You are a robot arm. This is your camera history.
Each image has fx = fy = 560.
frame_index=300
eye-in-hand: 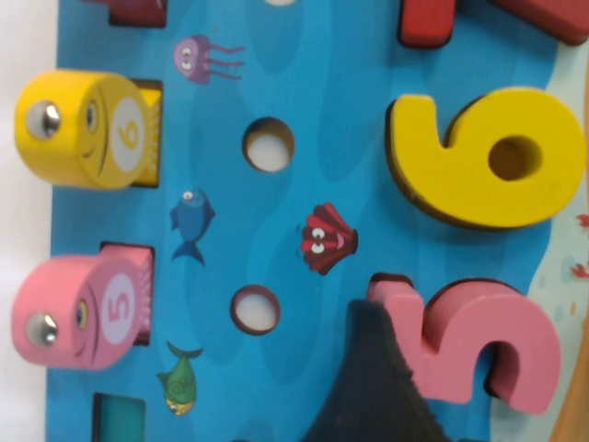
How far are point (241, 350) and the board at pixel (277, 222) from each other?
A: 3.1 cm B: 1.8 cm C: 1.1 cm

A

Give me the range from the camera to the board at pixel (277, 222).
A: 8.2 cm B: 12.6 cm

B

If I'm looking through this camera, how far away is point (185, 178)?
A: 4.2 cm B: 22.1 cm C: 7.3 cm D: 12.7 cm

D

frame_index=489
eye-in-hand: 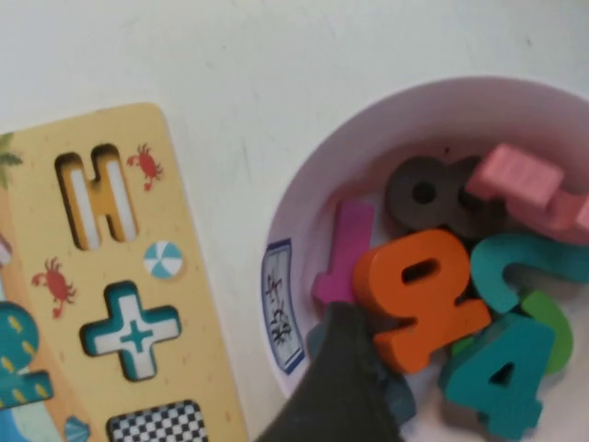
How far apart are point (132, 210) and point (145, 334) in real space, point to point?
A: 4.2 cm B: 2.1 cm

A

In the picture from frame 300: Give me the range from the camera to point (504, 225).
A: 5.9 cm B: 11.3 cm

B

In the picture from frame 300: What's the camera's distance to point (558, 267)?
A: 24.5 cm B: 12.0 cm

B

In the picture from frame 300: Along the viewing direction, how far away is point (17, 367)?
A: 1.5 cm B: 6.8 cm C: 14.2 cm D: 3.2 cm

C

